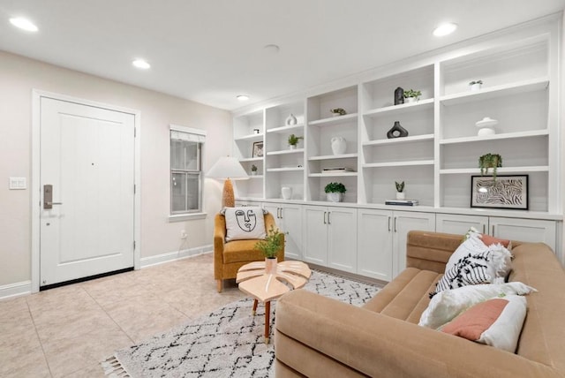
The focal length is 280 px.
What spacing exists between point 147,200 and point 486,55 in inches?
174

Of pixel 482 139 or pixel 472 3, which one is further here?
pixel 482 139

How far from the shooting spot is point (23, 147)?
2.99 meters

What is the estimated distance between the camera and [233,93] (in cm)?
418

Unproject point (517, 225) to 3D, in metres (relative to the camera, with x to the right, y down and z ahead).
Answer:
(2.03, 0.32, 2.39)

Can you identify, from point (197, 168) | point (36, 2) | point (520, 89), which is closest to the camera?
point (36, 2)

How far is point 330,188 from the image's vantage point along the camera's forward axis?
147 inches

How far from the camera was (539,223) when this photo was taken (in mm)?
2301

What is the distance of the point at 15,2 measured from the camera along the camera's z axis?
6.89 ft

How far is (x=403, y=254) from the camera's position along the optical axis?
3010 millimetres

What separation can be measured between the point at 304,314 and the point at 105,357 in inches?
66.8

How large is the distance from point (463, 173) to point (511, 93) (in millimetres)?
850

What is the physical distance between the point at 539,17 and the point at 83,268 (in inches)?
208

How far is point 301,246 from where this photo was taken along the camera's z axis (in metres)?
3.95

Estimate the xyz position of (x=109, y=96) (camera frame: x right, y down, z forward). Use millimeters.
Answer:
(-2256, -1206, 3621)

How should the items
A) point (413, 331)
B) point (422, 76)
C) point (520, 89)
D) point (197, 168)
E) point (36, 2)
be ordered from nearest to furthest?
point (413, 331) → point (36, 2) → point (520, 89) → point (422, 76) → point (197, 168)

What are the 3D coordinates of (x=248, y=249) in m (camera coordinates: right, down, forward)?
(-0.38, 0.68, 3.12)

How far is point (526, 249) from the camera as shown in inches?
73.0

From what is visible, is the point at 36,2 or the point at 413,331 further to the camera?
the point at 36,2

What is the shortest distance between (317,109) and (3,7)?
3357mm

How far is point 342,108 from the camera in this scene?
3.96 m

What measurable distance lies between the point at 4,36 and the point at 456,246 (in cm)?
445

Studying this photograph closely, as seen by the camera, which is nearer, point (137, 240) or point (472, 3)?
point (472, 3)
